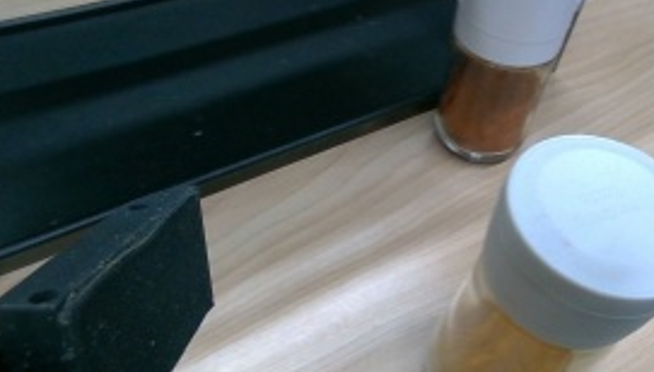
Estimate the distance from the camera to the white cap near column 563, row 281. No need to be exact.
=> 0.12 metres
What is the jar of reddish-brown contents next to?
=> It is next to the long black object.
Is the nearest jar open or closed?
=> It is closed.
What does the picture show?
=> Two clear jars with pale lids stand on a light wood-grain surface near a long black object, with a black gripper part at the lower left.
